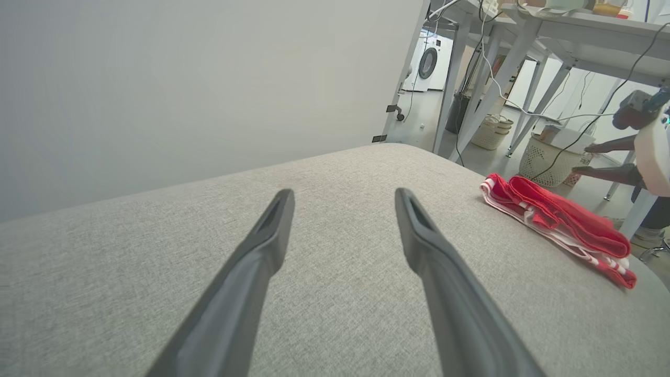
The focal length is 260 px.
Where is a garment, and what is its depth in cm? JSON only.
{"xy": [560, 219], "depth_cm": 30.3}
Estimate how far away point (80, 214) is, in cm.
20.6
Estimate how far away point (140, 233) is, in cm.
19.1
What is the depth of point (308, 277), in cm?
18.2
